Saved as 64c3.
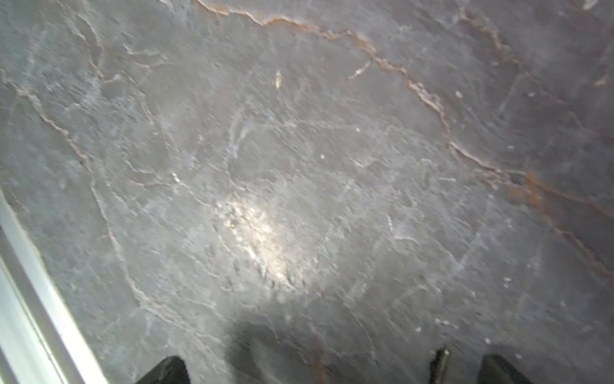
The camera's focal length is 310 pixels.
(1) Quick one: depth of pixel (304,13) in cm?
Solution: ~11.6 centimetres
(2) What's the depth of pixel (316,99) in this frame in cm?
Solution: ~11.3 centimetres
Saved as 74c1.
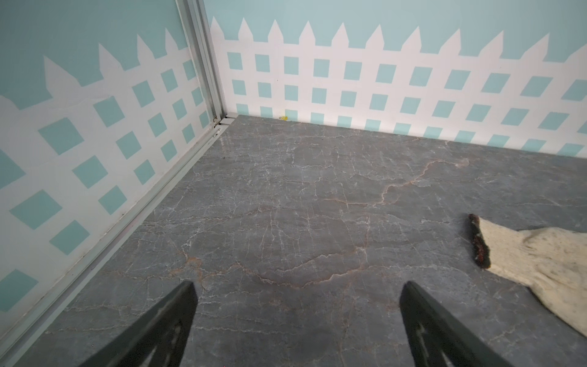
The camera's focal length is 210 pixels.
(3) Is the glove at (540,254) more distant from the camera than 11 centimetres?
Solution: Yes
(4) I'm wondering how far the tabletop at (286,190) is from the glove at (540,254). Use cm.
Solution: ~28.4 centimetres
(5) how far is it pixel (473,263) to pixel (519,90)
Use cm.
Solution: ~32.6 centimetres
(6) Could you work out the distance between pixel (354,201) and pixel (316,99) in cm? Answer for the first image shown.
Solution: ~3.7 centimetres
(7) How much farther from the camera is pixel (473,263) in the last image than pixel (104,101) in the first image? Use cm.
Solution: 7.8 centimetres
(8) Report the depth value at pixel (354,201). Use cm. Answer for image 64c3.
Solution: ~10.7 centimetres
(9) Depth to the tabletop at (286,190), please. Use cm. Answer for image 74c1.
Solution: ~28.9 centimetres
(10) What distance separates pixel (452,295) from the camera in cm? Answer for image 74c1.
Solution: ~19.4 centimetres
